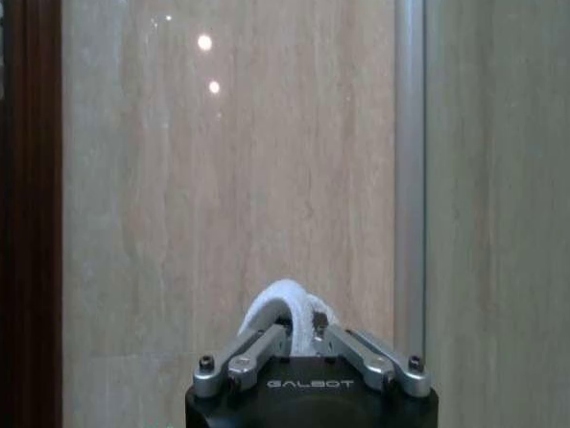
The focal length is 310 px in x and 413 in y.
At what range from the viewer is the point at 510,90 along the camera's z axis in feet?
1.839

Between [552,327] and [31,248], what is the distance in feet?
2.798

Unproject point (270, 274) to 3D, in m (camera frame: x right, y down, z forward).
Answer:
(-0.023, 0.071, 0.487)

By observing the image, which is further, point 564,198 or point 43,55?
point 564,198

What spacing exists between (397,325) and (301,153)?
264mm

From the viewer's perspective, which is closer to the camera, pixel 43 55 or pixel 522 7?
pixel 43 55

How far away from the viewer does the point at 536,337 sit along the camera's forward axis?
559mm

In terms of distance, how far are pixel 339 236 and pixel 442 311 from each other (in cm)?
20.1

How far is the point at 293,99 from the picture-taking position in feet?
1.641

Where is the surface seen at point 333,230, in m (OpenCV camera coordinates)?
(0.079, 0.020, 0.507)

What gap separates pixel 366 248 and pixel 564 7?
507 millimetres

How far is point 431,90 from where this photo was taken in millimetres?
508

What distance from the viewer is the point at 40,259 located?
42.1 centimetres

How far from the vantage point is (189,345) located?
46.5cm

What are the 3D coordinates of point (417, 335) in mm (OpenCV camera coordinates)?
(210, 144, 489)

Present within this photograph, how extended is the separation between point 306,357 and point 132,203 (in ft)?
1.256

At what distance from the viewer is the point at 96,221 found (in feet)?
1.470

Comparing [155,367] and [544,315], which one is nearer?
[155,367]

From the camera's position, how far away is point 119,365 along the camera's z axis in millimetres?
450

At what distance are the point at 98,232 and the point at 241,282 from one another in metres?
0.213

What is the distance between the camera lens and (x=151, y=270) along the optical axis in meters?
0.459
